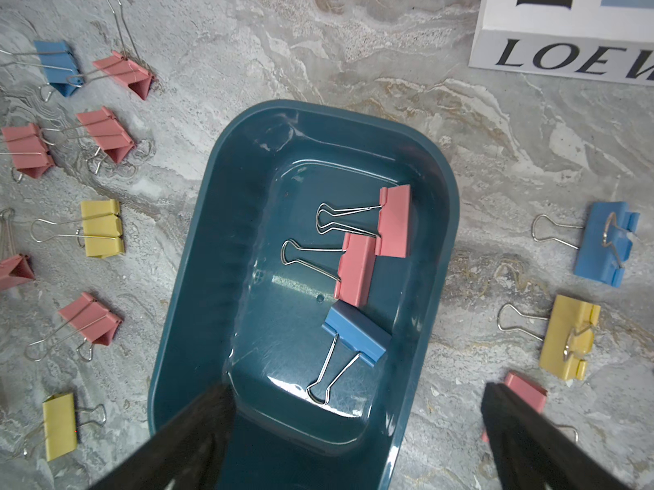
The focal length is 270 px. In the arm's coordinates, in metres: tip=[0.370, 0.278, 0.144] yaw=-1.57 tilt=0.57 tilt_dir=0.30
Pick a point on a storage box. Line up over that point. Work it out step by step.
Storage box: at (183, 297)
Where the gripper would land: (391, 323)
Gap right in the picture ≈ -0.135 m
Gap up in the picture ≈ 0.021 m
Picture right, in the arm's axes = (cos(yaw), sin(yaw)) = (cos(-1.57), sin(-1.57)) = (0.001, -1.000)
Picture up, in the arm's axes = (-sin(yaw), cos(yaw)) = (1.000, 0.001)
Move = gap right × picture right + gap up × picture up = -0.135 × (0.001, -1.000) + 0.021 × (1.000, 0.001) = (0.021, 0.135) m
New position = tip + move = (0.370, 0.278) + (0.021, 0.135) = (0.391, 0.413) m
Length of the move = √(0.021² + 0.135²) = 0.137 m
Lined up before moving (within 0.02 m)? 0.137 ≥ 0.02, so no
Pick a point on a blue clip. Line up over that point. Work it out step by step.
Blue clip: at (354, 335)
Where the gripper would land: (391, 323)
Gap right in the picture ≈ -0.026 m
Gap up in the picture ≈ -0.007 m
Picture right, in the arm's axes = (cos(yaw), sin(yaw)) = (cos(-1.57), sin(-1.57)) = (0.001, -1.000)
Picture up, in the arm's axes = (-sin(yaw), cos(yaw)) = (1.000, 0.001)
Move = gap right × picture right + gap up × picture up = -0.026 × (0.001, -1.000) + (-0.007) × (1.000, 0.001) = (-0.007, 0.026) m
New position = tip + move = (0.370, 0.278) + (-0.007, 0.026) = (0.363, 0.304) m
Length of the move = √((-0.007)² + 0.026²) = 0.027 m
Lined up before moving (within 0.02 m)? 0.027 ≥ 0.02, so no
